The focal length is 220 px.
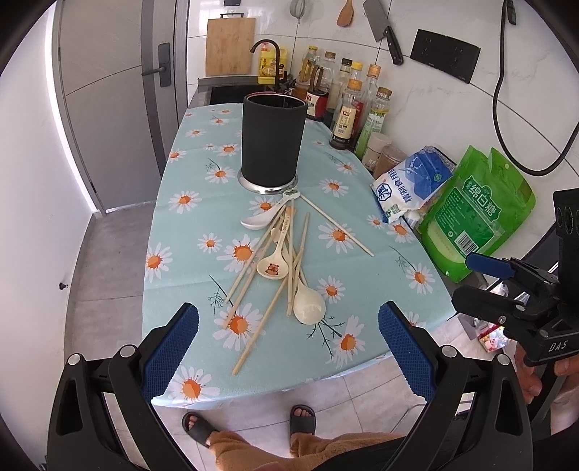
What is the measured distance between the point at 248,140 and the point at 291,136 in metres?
0.072

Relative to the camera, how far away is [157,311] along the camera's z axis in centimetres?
24.1

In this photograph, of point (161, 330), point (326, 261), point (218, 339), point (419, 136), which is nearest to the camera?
point (161, 330)

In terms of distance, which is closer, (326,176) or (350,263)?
(350,263)

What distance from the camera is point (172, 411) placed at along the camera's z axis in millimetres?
757

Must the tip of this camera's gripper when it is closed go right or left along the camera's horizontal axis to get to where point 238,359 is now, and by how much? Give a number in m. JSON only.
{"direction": "left", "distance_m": 0.059}

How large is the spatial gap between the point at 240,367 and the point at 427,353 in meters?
0.211

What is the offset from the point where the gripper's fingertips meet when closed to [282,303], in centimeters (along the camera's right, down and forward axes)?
(-1.0, 4.3, 14.7)

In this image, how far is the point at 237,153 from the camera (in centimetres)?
48.7

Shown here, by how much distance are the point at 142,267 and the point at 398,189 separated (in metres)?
1.436

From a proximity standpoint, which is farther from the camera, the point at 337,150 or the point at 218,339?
the point at 337,150

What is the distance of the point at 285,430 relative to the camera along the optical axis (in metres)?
0.788

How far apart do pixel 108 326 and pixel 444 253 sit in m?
1.535

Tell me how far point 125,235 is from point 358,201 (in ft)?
5.330

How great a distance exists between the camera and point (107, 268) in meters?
1.134

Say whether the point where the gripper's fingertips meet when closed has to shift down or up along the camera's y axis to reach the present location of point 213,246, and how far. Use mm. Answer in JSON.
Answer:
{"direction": "up", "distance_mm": 28}

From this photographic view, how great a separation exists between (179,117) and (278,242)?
1.275m

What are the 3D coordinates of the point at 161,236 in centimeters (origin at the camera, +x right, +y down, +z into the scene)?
(-20.5, -0.9, 31.3)

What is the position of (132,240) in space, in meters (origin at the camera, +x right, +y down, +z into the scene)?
(-1.132, -0.016, 1.308)

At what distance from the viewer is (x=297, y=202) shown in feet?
1.316

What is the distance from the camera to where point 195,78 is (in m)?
0.933

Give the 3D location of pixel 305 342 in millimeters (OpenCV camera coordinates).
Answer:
(18, 120, 248)

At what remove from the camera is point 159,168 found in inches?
52.20

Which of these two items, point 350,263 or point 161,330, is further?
point 350,263

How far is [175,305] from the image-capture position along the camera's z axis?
251 millimetres

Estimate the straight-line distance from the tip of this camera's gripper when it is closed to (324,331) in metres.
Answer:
0.155

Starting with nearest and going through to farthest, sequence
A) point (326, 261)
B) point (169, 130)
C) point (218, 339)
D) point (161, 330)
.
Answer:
point (161, 330)
point (218, 339)
point (326, 261)
point (169, 130)
